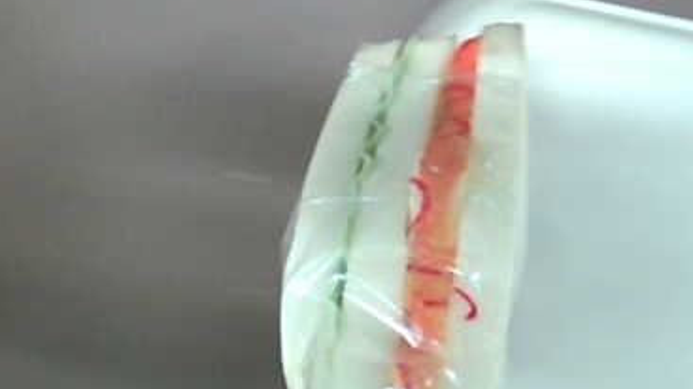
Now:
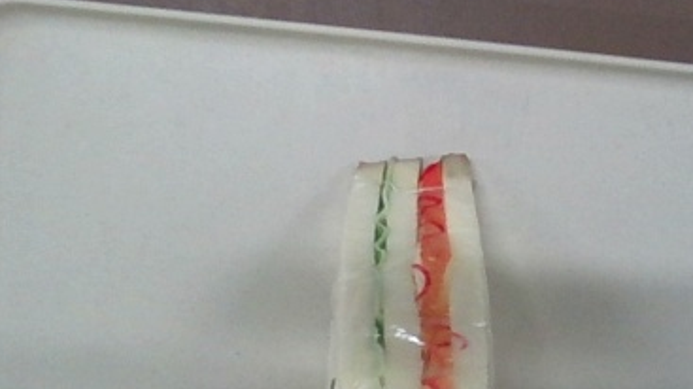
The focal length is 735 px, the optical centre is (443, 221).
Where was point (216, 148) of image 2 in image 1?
[689, 169]
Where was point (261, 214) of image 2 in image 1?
out of view
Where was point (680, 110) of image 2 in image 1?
out of view
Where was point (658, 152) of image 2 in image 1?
out of view
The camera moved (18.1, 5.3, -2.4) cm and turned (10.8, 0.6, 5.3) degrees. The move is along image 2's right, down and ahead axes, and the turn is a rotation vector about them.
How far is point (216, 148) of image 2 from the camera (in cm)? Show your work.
Same point in image 1: (689, 169)
Lens distortion: small
Without the rotation = (689, 169) rotated by (-10.8, -0.6, -5.3) degrees = (681, 286)
Parallax in x = 681 - 216 = 465 px
Pixels from centre = 681 - 443 = 238 px
Depth = (focal length * move right - pixels from centre * move ahead) / parallax = (735 * 18.1 - 238 * (-2.4)) / 465 = (13303.5 - (-571.2)) / 465 = 13874.7 / 465 = 29.8 cm
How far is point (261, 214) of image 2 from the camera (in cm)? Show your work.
Same point in image 1: out of view, so can't triangulate
Estimated depth ~ 29.9 cm
